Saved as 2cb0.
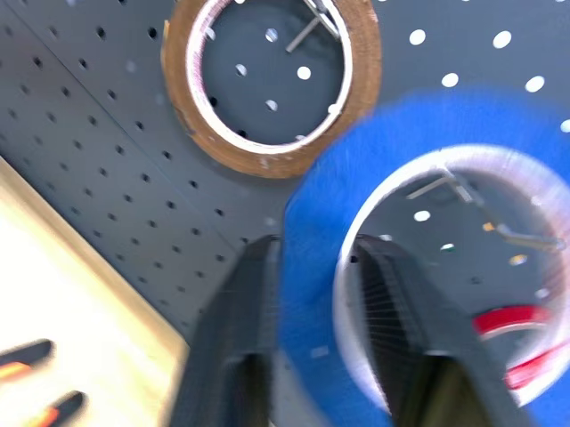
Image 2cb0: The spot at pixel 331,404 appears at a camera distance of 10.0 cm.
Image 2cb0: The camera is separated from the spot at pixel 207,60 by 18.2 cm.
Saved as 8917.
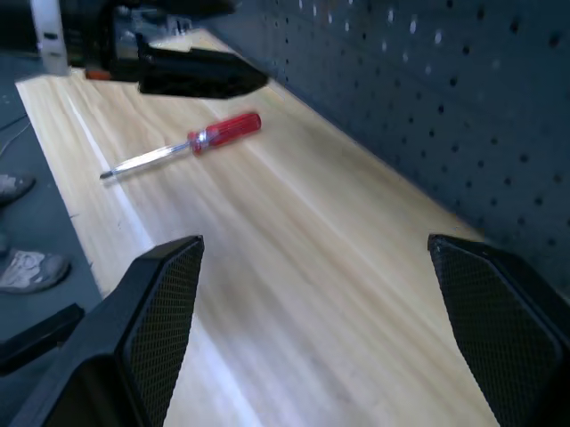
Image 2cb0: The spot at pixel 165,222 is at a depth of 24.0 cm.
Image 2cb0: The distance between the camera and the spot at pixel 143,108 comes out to 20.9 cm.
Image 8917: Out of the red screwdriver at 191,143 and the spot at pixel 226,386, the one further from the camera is the red screwdriver at 191,143.
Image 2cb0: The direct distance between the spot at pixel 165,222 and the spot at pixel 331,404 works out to 17.5 cm.
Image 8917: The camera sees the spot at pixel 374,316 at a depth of 26.1 cm.
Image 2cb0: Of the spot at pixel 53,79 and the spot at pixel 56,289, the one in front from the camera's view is the spot at pixel 53,79.
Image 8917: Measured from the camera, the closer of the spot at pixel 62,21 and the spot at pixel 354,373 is the spot at pixel 62,21.
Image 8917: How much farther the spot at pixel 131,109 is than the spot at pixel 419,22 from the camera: 17.4 cm.
